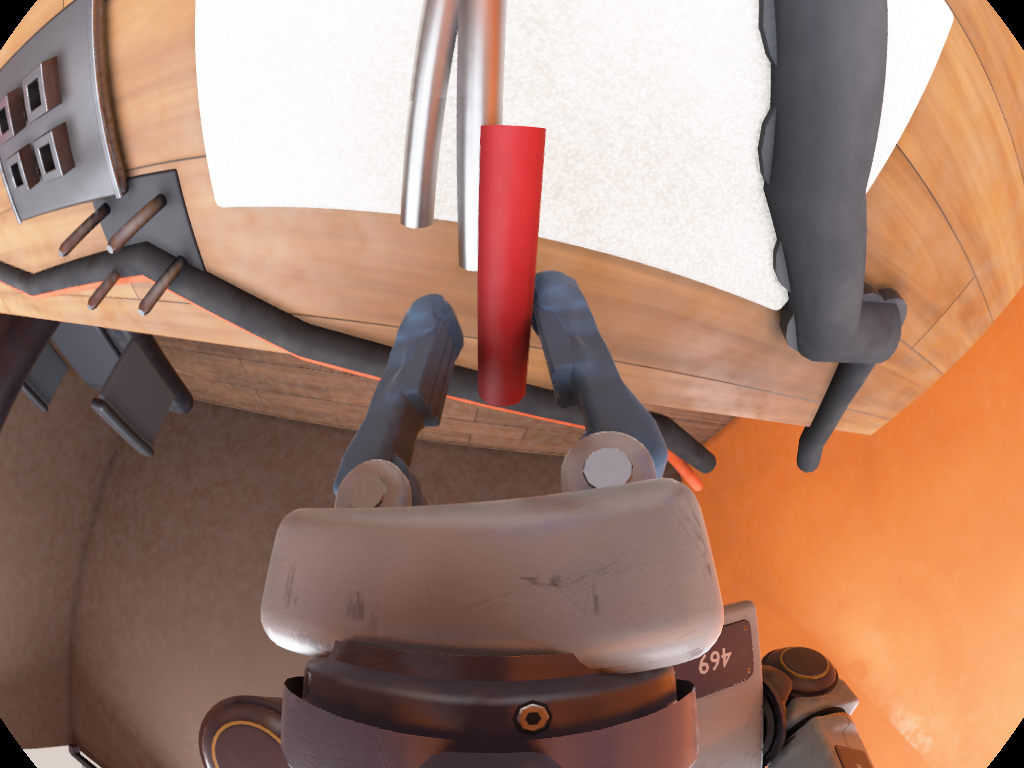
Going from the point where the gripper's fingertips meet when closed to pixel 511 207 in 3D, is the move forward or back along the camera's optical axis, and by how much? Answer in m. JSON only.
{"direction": "back", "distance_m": 0.042}

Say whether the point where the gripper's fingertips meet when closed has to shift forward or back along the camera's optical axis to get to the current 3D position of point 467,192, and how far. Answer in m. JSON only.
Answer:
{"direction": "back", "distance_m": 0.036}

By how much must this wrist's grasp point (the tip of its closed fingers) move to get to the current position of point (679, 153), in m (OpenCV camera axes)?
(0.081, -0.079, 0.010)

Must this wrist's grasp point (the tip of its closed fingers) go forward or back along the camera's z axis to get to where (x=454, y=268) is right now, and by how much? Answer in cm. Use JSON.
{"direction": "forward", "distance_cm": 8.1}

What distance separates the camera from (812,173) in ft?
0.344

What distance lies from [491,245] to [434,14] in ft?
0.206

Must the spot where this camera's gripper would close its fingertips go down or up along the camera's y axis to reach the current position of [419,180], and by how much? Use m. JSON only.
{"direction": "up", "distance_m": 0.030}

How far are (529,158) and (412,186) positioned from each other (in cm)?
3.4

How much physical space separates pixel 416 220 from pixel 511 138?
0.122ft

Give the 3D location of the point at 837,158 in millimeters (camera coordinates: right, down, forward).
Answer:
(139, -96, 91)

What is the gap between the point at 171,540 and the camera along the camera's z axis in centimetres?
117.4

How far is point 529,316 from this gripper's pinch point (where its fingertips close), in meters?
0.022

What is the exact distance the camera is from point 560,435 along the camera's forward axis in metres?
1.839

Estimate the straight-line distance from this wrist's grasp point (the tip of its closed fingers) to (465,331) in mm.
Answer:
125

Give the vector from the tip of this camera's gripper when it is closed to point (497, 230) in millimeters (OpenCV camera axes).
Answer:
(3, -13, -38)

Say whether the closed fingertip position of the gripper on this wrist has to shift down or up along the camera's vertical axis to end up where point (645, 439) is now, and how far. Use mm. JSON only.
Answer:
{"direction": "down", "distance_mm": 35}

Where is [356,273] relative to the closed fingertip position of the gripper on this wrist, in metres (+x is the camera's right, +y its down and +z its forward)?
(-0.087, -0.042, 0.081)

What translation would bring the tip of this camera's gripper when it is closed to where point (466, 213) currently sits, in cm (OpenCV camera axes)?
(-0.6, -2.0, -3.2)

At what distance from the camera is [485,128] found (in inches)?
2.75

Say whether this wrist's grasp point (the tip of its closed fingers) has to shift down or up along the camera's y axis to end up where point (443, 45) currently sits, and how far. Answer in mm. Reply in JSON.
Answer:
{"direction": "up", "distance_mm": 56}
